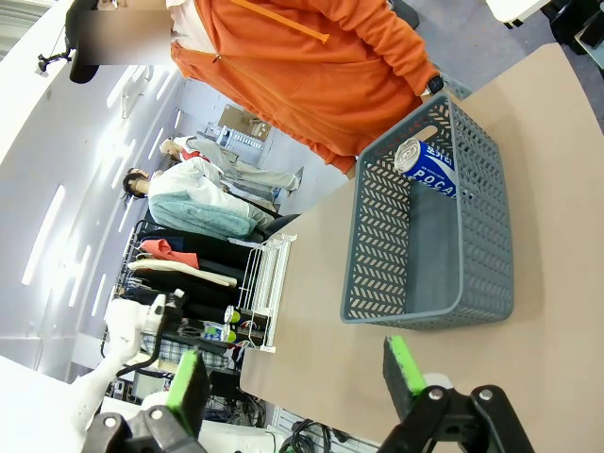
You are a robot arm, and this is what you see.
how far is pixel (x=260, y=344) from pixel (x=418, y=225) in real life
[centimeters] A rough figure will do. 68
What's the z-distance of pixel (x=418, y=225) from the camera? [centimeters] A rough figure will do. 58
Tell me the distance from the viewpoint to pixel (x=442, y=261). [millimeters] 504
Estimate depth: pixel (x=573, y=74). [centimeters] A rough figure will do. 34
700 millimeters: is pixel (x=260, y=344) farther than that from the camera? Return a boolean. true
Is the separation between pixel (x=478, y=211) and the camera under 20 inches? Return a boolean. true
